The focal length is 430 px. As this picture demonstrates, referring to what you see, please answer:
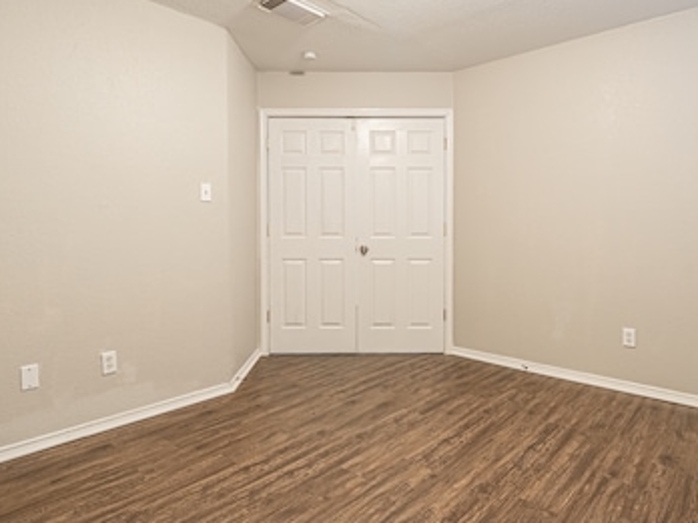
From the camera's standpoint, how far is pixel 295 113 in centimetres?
376

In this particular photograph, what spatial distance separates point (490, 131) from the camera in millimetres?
3549

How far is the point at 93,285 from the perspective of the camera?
8.27ft

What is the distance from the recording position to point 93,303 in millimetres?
2526

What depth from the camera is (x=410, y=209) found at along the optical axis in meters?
3.88

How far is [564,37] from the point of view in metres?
2.98

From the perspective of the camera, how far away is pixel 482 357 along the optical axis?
3.75 meters

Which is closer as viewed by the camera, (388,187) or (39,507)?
(39,507)

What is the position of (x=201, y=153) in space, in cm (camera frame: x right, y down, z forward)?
(-99, -75, 290)

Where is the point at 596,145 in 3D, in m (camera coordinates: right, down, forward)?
(1.80, -0.85, 3.00)

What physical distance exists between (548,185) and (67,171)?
321 cm

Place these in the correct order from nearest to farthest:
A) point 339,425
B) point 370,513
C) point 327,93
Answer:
point 370,513 → point 339,425 → point 327,93

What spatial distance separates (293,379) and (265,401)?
1.40 feet

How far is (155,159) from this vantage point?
269 centimetres

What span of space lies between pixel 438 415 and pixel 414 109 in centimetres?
255

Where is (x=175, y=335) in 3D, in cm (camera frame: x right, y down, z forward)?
(-111, 46, 287)

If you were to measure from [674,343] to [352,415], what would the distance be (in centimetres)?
215

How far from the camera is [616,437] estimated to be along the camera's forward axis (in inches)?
93.5

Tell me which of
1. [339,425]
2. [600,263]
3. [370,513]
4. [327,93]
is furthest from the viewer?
[327,93]

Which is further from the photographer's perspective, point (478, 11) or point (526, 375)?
point (526, 375)

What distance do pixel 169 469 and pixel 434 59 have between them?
3.32m

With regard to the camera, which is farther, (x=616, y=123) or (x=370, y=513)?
(x=616, y=123)

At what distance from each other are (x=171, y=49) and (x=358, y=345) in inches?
109
